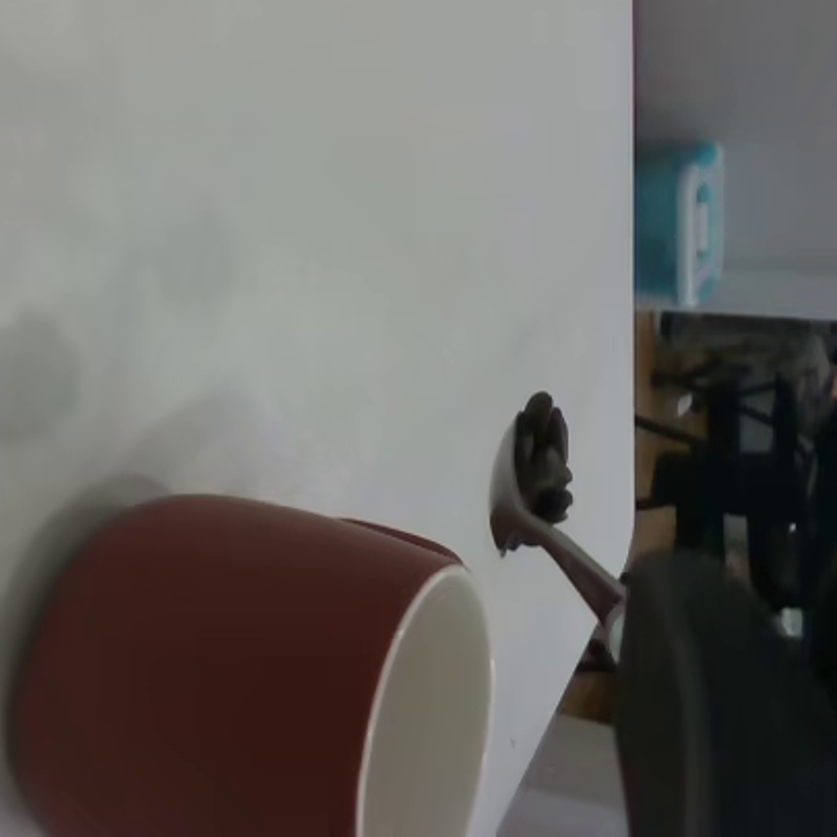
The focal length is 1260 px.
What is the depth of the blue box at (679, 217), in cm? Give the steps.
Physical size ~ 19.3 cm
Opposite edges: (679, 141), (679, 308)
Apparent size = 308 - 141 = 167 px
Distance from the camera = focal length * physical size / apparent size = 1260 * 19.3 / 167 = 145.6 cm
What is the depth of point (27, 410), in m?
0.281
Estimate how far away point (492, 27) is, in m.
0.513
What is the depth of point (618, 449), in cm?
77.1
